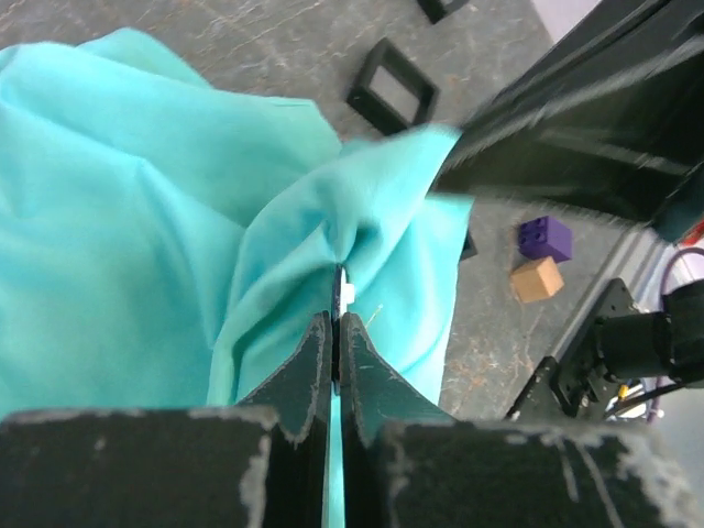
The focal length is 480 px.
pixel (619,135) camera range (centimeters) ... 14.6
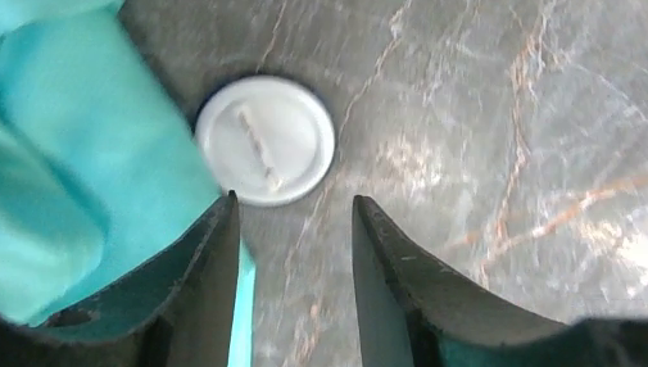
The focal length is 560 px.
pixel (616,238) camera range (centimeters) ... 19.1
